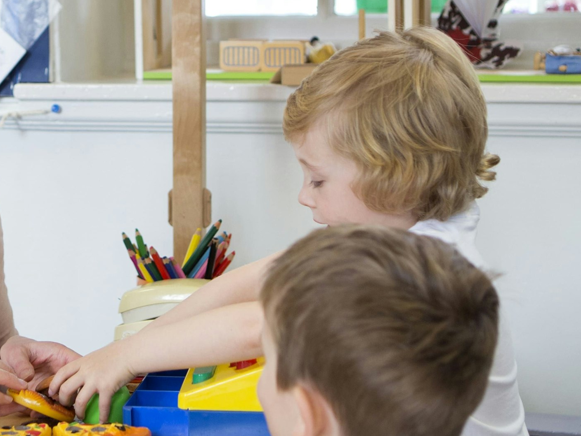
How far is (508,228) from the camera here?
2349 mm

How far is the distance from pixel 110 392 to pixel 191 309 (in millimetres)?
172

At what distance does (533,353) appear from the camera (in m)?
2.38

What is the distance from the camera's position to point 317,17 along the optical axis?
268cm

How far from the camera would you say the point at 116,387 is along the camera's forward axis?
1.35m

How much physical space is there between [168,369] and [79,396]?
0.11 meters

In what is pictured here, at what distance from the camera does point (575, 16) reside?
2.59 m

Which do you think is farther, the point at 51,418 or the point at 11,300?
the point at 11,300

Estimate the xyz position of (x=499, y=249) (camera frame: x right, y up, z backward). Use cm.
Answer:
(41, -6, -236)

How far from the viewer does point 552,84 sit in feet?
7.63

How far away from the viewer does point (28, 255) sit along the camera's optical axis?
2585 mm

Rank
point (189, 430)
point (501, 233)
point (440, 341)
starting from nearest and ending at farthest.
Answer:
point (440, 341) → point (189, 430) → point (501, 233)

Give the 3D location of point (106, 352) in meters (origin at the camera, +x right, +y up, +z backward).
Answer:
(-0.22, -0.16, -1.37)

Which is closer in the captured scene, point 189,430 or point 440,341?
point 440,341

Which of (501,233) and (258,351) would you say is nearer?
(258,351)

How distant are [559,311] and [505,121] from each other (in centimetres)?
39

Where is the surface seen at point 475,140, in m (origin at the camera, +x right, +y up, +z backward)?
(0.21, 0.09, -1.37)

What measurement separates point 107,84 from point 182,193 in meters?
0.52

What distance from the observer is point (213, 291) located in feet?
4.79

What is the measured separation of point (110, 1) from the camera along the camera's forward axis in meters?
2.79

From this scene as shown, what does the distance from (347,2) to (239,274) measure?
1.36 m

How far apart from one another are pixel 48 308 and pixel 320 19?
92 cm

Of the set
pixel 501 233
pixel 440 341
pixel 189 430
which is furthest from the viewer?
pixel 501 233
